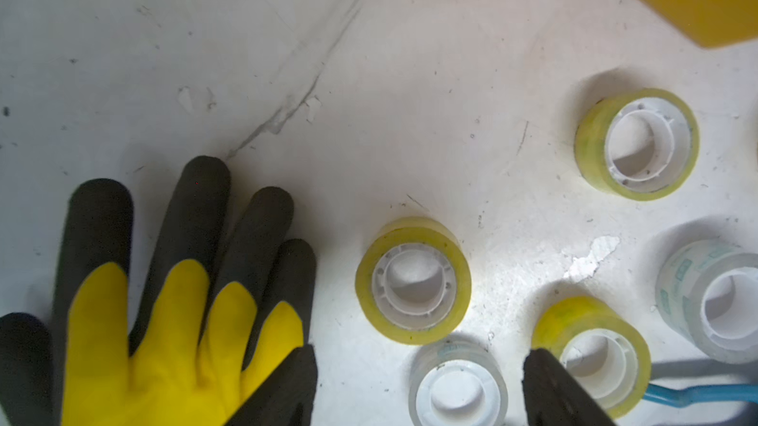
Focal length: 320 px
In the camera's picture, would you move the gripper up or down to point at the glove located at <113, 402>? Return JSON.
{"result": "down"}

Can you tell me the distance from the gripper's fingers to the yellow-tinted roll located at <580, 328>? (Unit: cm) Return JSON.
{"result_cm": 8}

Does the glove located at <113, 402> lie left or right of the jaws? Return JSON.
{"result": "left"}

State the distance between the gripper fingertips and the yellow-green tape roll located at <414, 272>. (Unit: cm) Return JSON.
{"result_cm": 6}

